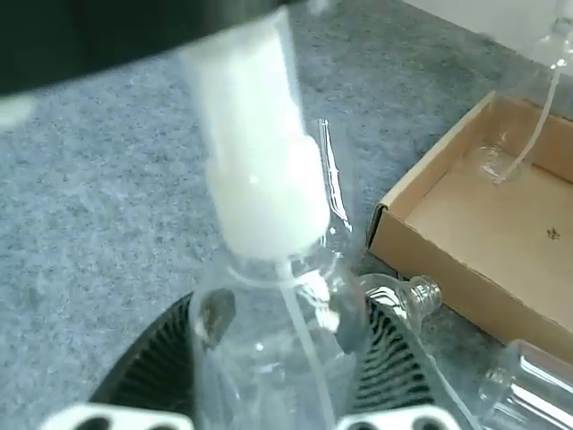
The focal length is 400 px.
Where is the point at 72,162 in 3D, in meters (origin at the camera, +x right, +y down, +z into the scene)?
(-0.156, -0.037, 0.282)

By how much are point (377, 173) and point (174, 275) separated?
15.4 centimetres

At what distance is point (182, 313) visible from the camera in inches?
4.22

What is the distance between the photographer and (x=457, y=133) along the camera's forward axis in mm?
256

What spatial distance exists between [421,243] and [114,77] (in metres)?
0.297

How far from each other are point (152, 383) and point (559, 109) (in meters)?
0.293

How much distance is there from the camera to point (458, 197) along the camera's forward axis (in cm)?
27.4

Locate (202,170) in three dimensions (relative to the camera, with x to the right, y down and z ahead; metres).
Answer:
(-0.066, -0.031, 0.283)

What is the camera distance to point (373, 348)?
0.099 m

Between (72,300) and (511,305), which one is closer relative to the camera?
(511,305)

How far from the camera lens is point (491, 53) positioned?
1.336 feet

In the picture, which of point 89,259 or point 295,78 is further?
point 295,78

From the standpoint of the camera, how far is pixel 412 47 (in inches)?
16.04

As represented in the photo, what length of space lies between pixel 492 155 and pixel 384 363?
0.253 m

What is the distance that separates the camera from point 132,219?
25.2 cm

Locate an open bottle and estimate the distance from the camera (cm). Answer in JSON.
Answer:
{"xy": [407, 296], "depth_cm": 19.6}

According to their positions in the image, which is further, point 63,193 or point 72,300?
point 63,193

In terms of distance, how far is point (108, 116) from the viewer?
0.317 metres
